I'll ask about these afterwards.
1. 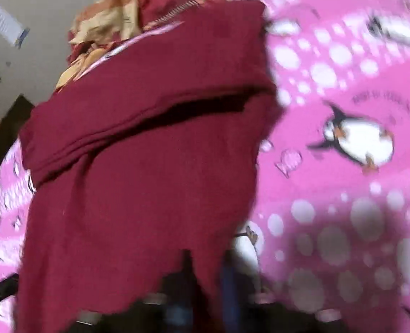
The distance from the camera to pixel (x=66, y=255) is 165 mm.
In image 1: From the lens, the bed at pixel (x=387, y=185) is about 87 mm away.
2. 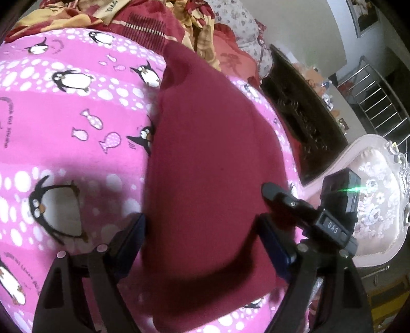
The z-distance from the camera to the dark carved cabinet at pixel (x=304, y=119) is 827 mm.
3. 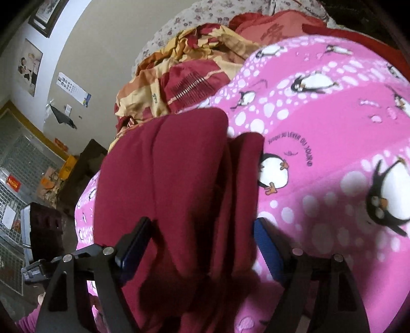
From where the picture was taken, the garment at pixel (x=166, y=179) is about 116 mm away.
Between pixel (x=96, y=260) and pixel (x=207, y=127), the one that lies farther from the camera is pixel (x=207, y=127).
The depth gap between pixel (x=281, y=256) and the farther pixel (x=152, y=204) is 56 mm.
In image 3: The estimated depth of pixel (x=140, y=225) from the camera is 97 mm.
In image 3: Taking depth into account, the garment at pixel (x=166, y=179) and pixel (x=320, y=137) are 120 mm apart.
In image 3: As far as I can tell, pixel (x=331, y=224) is 70 mm from the camera.
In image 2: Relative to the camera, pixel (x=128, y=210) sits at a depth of 107 mm.
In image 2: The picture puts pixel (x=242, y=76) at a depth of 607 mm.
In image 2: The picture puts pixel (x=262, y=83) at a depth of 939 mm.
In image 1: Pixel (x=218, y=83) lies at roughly 135 mm from the camera.
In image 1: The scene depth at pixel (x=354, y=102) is 116 mm.
